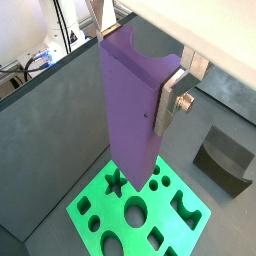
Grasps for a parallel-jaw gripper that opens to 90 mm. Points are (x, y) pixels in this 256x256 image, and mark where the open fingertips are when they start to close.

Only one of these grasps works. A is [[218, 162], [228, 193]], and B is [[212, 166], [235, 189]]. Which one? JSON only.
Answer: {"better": "A", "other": "too_narrow"}

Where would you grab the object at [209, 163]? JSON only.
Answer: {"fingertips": [[221, 187], [228, 169]]}

